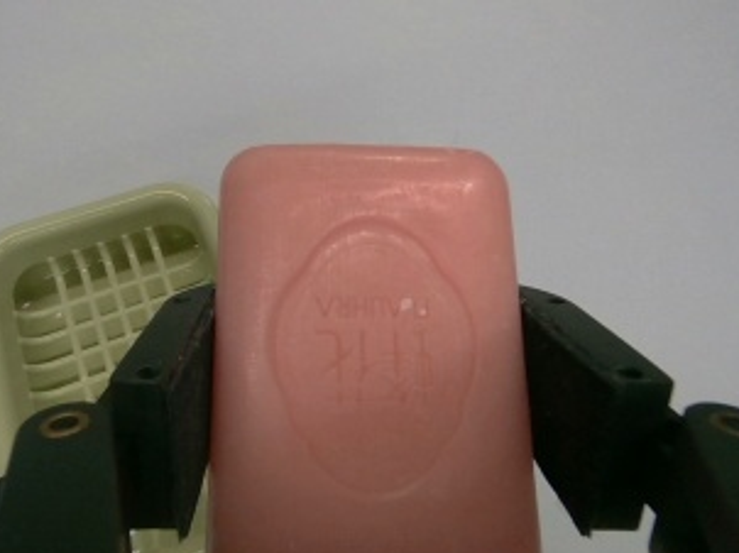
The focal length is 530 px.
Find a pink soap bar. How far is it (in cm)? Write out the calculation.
Position in the image: (373, 478)
Edges: (216, 367), (522, 367)
Size in pixels = 522 - 216 = 306 px
Actual size ≈ 4.8 cm
Depth = focal length · actual size / size in pixels = 530 · 4.8 / 306 = 8.3 cm
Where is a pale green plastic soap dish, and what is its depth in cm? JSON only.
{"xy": [74, 275], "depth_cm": 18.6}
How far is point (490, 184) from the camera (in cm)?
8.6
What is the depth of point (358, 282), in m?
0.081
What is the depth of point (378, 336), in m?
0.080
